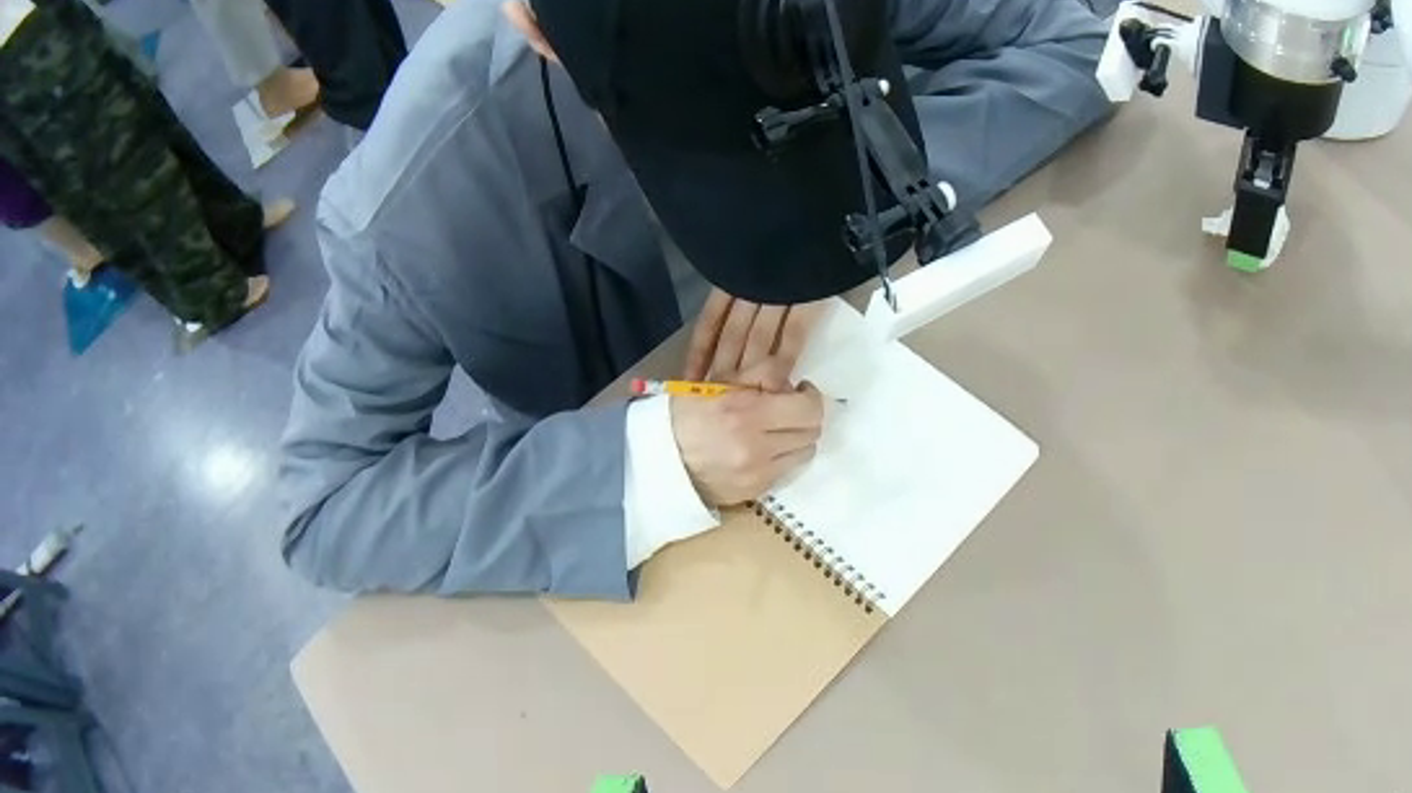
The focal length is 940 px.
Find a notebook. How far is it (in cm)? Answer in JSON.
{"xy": [752, 610], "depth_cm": 55.9}
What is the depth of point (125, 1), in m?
2.39
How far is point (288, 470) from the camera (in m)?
0.56
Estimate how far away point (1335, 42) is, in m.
0.42
